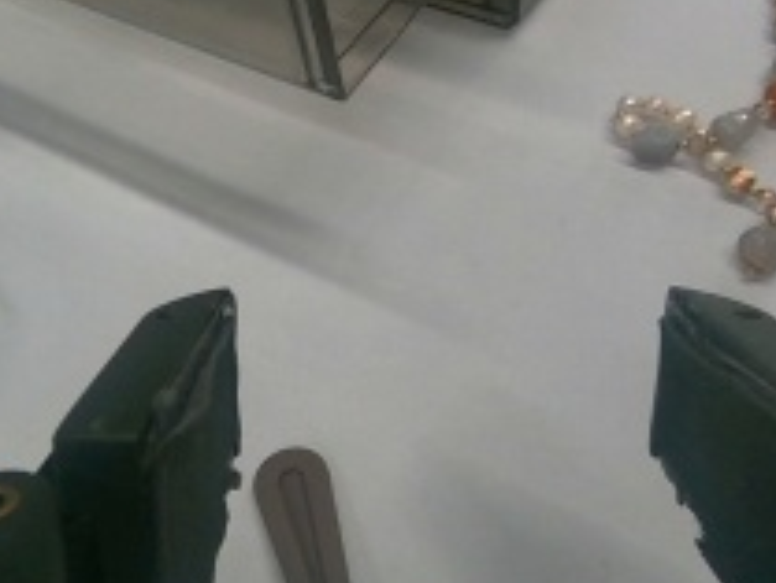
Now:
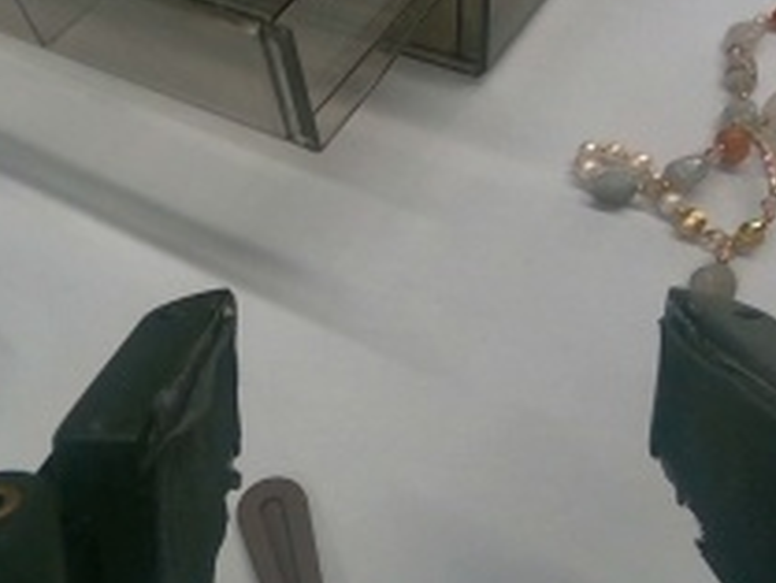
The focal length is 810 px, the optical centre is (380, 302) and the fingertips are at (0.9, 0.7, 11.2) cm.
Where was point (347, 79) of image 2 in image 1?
[366, 32]
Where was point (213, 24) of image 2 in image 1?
out of view
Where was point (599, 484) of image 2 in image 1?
[639, 456]
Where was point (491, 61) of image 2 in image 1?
[523, 12]
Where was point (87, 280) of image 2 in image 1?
[96, 240]
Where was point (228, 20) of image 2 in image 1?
out of view
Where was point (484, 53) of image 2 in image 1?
[515, 4]
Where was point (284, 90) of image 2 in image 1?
[306, 31]
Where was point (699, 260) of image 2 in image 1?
[748, 221]
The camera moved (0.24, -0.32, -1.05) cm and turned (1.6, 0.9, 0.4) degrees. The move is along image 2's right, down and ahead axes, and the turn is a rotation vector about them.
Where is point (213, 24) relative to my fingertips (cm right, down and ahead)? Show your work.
Same point in image 1: out of view, so can't triangulate
Estimated depth ≈ 14.6 cm
Right of the camera = (x - centre x) · depth / focal length = (213 - 380) · 14.6 / 810 = -3.0 cm
Down from the camera = (y - centre y) · depth / focal length = (24 - 302) · 14.6 / 810 = -5.0 cm
From the fingertips = (right, down, depth) - fingertips = (-3.0, -5.0, 14.6) - (0.9, 0.7, 11.2) = (-3.9, -5.7, 3.4) cm
Between the fingers? no
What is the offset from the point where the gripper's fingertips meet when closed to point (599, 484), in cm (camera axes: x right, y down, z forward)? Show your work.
Same point in image 1: (639, 456)
Lens distortion: small
Corrected for the turn = (639, 456) rotated by (-1.6, -0.9, -0.4) degrees = (628, 477)
Parallax in x = 628 - 599 = 29 px
Pixels from centre = 628 - 380 = 248 px
Depth = (focal length · move right - pixels from centre · move ahead) / parallax = (810 · 0.24 - 248 · (-1.05)) / 29 = (194.4 - (-260.4)) / 29 = 454.8 / 29 = 15.7 cm
Right of the camera = (x - centre x) · depth / focal length = (599 - 380) · 15.7 / 810 = 4.2 cm
Down from the camera = (y - centre y) · depth / focal length = (484 - 302) · 15.7 / 810 = 3.5 cm
From the fingertips = (right, down, depth) - fingertips = (4.2, 3.5, 15.7) - (0.9, 0.7, 11.2) = (3.3, 2.8, 4.5) cm
Between the fingers? no
